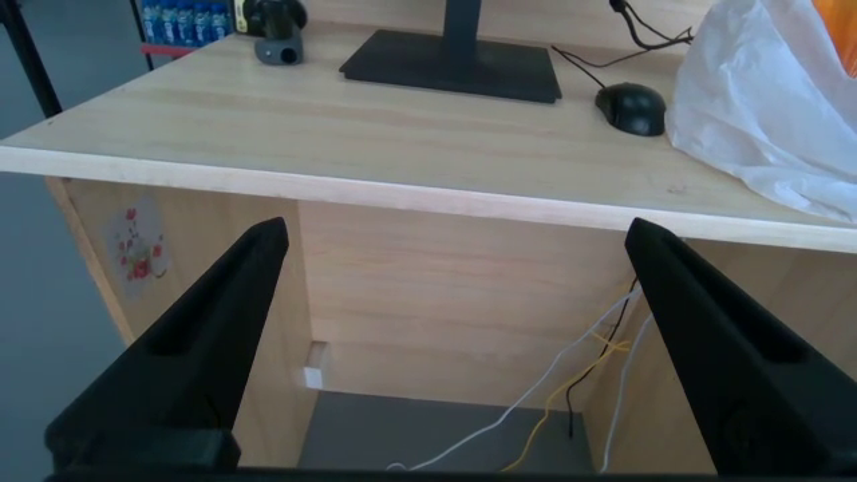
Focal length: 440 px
Shifting my gaze from the bottle at (x=170, y=27) to the black mouse at (x=632, y=106) in this shot, do my eyes move right or left?
(a) right
(b) left
Answer: (a) right
Gust hitting the bottle at (x=170, y=27) on its centre-facing side: would it move left or right in the photo?
(a) right
(b) left
Answer: (b) left
If a hook dragged the black mouse at (x=632, y=106) horizontally until it reached the nearer side edge of the picture, would it move right or left?
(a) left
(b) right
Answer: (b) right
